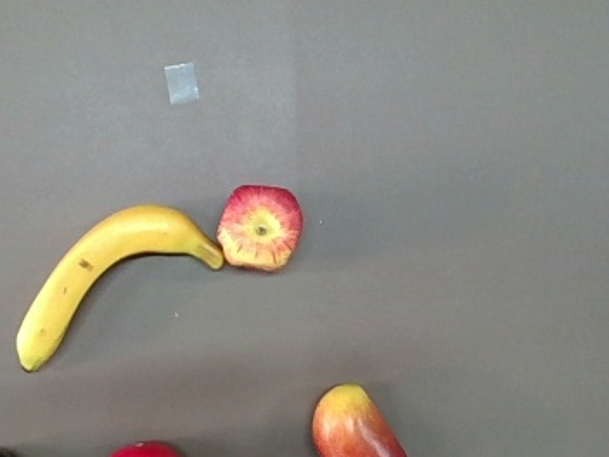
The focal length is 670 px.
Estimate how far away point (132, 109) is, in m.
0.547
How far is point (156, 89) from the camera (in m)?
0.545
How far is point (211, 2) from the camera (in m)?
0.536
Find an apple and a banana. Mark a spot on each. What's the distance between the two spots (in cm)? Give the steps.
Apple: at (263, 218), depth ≈ 50.1 cm
Banana: at (141, 229), depth ≈ 52.1 cm
Gap across the image ≈ 9.4 cm
Depth gap = 52.1 − 50.1 = 2.0 cm
Total distance = √(gap across the image² + depth gap²) = √(9.4² + 2.0²) = 9.6 cm
